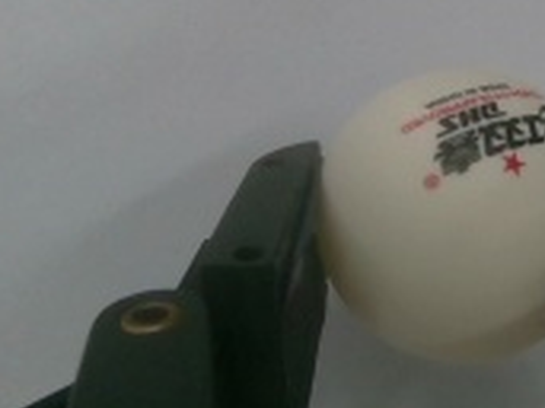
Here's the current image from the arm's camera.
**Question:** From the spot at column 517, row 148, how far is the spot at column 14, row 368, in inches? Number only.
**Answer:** 3.5

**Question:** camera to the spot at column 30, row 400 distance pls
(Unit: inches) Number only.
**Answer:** 4.5

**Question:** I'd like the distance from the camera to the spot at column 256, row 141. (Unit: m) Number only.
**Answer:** 0.138

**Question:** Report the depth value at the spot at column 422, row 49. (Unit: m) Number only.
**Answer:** 0.150

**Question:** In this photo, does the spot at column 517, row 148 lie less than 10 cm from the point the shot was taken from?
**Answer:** Yes

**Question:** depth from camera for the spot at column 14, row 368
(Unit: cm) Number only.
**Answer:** 11.8

